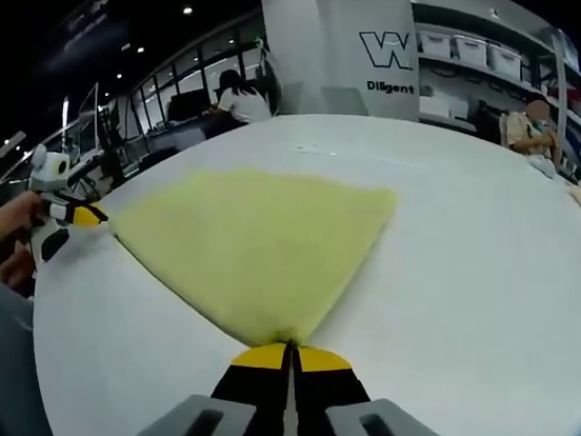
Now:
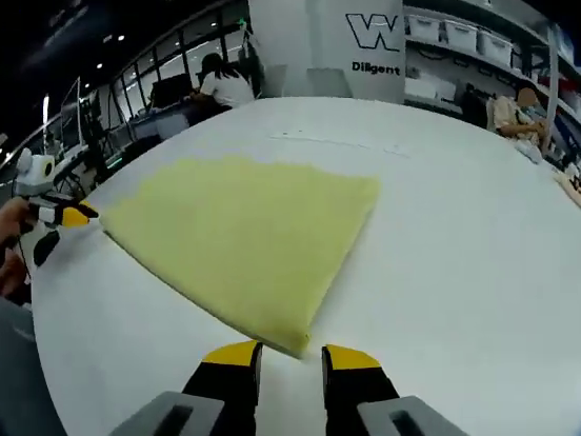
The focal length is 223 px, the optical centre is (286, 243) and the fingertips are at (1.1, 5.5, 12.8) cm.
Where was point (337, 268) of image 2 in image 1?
[348, 278]
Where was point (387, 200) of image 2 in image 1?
[402, 212]
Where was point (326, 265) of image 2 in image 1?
[336, 276]
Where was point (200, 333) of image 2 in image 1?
[201, 340]
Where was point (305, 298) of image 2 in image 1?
[310, 308]
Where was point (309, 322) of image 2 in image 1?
[310, 332]
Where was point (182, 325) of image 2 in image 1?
[181, 331]
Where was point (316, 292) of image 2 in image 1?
[323, 302]
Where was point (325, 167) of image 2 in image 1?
[339, 180]
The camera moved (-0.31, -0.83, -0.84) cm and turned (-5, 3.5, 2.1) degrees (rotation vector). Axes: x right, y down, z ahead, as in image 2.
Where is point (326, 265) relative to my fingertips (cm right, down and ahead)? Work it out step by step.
Same point in image 1: (336, 276)
Lens distortion: small
Corrected for the turn = (336, 276) rotated by (5, -3.5, -2.1) degrees = (322, 254)
Parallax in y = 254 − 265 = -11 px
Pixels from centre = 254 − 243 = 11 px
Depth = (focal length × move down − pixels from centre × move ahead) / parallax = (223 × (-0.83) − 11 × (-0.84)) / (-11) = (-185.09 − (-9.24)) / (-11) = -175.85 / (-11) = 16.0 cm
Right of the camera = (x − centre x) × depth / focal length = (326 − 286) × 16.0 / 223 = 2.9 cm
Down from the camera = (y − centre y) × depth / focal length = (265 − 243) × 16.0 / 223 = 1.6 cm
From the fingertips = (right, down, depth) − fingertips = (2.9, 1.6, 16.0) − (1.1, 5.5, 12.8) = (1.8, -3.9, 3.2) cm
Would closing now pinch that exact spot? no
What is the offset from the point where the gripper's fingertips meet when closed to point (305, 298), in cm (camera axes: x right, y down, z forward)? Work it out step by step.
Same point in image 1: (310, 308)
Lens distortion: too large to triangulate
Depth by eye ≈ 15.2 cm
Right of the camera = (x − centre x) × depth / focal length = (305 − 286) × 15.2 / 223 = 1.3 cm
Down from the camera = (y − centre y) × depth / focal length = (298 − 243) × 15.2 / 223 = 3.7 cm
From the fingertips = (right, down, depth) − fingertips = (1.3, 3.7, 15.2) − (1.1, 5.5, 12.8) = (0.2, -1.8, 2.4) cm
Would closing now pinch that exact spot? no
